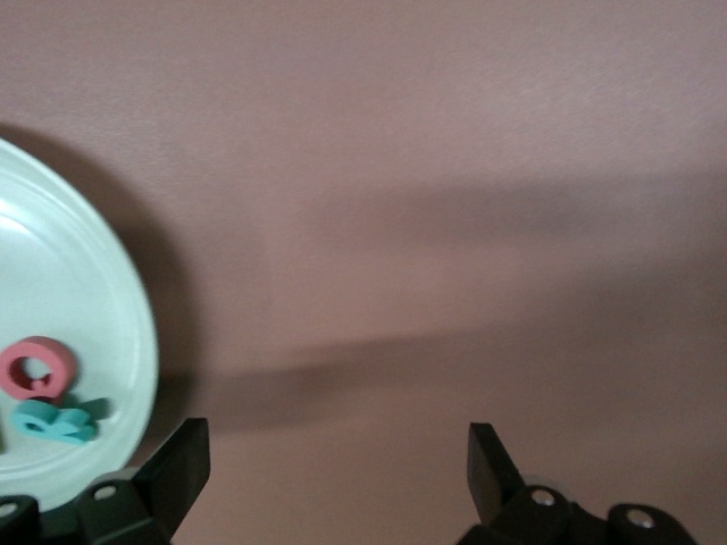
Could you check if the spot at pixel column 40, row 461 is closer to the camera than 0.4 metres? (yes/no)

Yes

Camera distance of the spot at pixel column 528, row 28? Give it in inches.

8.1 inches

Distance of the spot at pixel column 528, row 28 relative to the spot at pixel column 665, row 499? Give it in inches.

11.2 inches

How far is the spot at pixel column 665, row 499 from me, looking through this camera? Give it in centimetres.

27.1 centimetres

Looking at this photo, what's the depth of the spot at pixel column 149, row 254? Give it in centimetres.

21.3 centimetres

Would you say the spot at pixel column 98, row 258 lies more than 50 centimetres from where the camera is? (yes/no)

No

